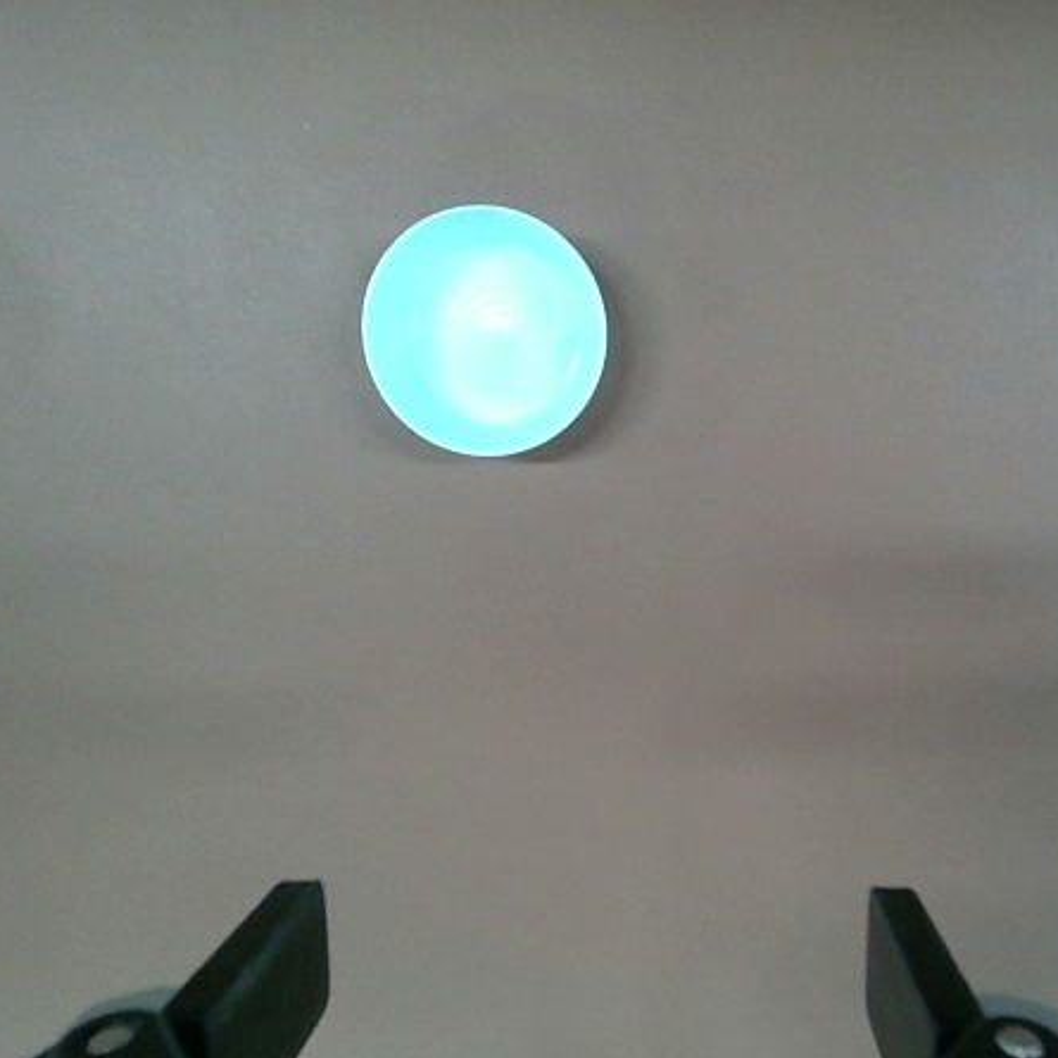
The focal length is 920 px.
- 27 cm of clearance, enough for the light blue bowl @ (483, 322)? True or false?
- True
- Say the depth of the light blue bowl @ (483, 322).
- 48.4 cm
